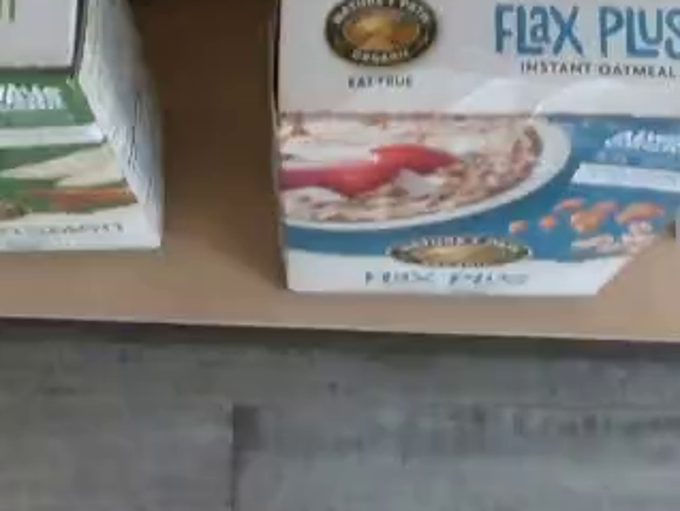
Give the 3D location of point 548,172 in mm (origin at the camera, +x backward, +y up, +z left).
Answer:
(-380, 24, -61)

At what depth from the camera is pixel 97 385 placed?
0.604 m

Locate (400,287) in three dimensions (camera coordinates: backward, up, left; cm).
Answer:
(-50.4, -1.3, -2.4)

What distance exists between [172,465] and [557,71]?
32.7 centimetres

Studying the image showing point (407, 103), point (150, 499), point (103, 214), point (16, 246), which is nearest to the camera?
point (407, 103)

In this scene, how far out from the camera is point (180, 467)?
0.597m

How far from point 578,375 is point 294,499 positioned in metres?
0.145

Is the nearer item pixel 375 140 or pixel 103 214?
pixel 375 140

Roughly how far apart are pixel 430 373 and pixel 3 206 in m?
0.239

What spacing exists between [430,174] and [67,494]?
0.296 meters

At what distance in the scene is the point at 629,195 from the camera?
0.393 meters

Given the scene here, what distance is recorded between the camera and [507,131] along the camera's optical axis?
13.67 inches

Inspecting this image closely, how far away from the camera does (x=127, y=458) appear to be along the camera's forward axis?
0.598 meters

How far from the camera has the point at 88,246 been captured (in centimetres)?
51.8

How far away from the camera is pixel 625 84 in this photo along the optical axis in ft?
1.104

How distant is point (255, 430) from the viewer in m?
0.601

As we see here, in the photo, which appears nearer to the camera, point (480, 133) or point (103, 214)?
point (480, 133)

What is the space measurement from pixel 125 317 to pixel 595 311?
19.4 cm

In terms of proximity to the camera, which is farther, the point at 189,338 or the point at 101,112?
the point at 189,338

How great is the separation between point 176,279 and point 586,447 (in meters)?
0.210

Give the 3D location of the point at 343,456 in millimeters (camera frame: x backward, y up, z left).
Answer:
(-599, -94, -2)

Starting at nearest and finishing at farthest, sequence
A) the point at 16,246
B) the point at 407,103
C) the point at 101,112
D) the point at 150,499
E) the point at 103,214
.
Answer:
the point at 407,103, the point at 101,112, the point at 103,214, the point at 16,246, the point at 150,499

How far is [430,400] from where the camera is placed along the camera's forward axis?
23.79 inches
